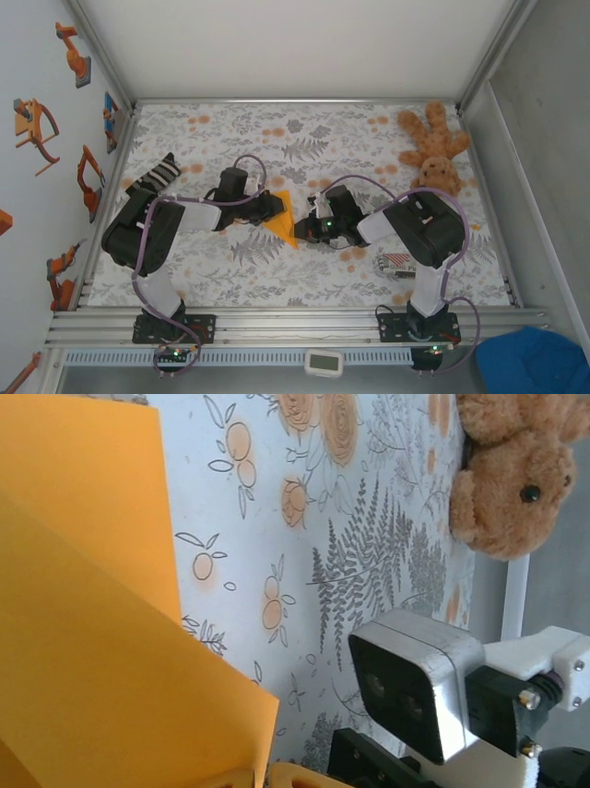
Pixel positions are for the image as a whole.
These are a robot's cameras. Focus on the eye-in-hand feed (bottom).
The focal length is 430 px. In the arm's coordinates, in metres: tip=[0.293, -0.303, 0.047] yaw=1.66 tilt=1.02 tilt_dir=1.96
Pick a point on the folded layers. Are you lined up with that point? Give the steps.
Folded layers: at (42, 638)
Spot straight below the gripper: (258, 784)
Gap right in the image ~ -0.036 m
Gap up in the image ~ 0.038 m
Image right, in the arm's axes = (cos(yaw), sin(yaw)) = (cos(1.66), sin(1.66)) = (-0.089, 0.996)
Image up, in the arm's axes = (-sin(yaw), cos(yaw)) = (-0.996, -0.089)
Move = gap right * image right + gap up * image up = -0.036 * (-0.089, 0.996) + 0.038 * (-0.996, -0.089) = (-0.035, -0.039) m
Target = tip + move = (0.293, -0.303) + (-0.035, -0.039) = (0.258, -0.342) m
Length of the move = sqrt((-0.035)**2 + (-0.039)**2) = 0.052 m
Lined up (within 0.02 m)? 0.052 >= 0.02, so no
